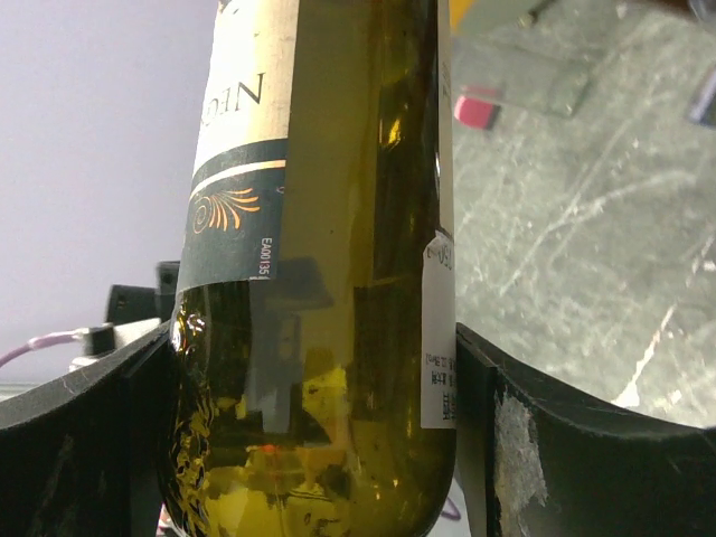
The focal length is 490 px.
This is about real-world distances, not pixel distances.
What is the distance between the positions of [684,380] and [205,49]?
682mm

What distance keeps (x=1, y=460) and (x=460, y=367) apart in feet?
0.29

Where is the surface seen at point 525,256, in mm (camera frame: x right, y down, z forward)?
(188, -13, 556)

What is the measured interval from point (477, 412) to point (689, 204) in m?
0.37

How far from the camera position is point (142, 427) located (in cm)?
10.2

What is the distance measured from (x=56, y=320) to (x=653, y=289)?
2.699 ft

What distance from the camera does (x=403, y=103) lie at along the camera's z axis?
112 mm

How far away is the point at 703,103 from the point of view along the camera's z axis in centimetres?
19.6

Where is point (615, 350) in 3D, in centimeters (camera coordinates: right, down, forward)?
(22.6, 7.2, 43.4)

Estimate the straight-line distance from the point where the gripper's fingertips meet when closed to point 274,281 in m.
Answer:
0.05

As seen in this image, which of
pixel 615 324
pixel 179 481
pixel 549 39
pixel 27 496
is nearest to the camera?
pixel 27 496

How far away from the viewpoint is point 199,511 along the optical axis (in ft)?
0.29

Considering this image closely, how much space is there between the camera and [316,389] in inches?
3.62

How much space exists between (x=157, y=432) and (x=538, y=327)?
484mm

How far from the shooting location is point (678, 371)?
381 millimetres

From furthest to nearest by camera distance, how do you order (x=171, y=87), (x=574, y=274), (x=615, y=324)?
(x=171, y=87), (x=574, y=274), (x=615, y=324)

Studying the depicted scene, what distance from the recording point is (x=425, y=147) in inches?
4.48

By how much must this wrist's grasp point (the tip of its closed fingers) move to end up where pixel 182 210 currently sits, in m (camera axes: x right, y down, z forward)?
(-0.268, -0.110, 0.612)

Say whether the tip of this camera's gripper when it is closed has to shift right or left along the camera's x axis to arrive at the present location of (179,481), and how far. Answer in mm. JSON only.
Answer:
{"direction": "left", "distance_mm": 23}

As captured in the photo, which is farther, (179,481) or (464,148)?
(464,148)

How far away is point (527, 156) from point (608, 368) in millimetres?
256

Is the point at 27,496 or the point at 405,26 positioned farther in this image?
the point at 405,26

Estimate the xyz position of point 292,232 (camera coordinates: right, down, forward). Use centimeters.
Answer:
(-1.4, -0.7, 9.9)

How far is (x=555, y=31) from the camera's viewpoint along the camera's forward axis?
54.2cm

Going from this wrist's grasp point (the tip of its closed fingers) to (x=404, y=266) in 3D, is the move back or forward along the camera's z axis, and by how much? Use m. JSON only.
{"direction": "back", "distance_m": 0.045}

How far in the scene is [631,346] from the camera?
420mm

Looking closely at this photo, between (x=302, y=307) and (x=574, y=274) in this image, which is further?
(x=574, y=274)
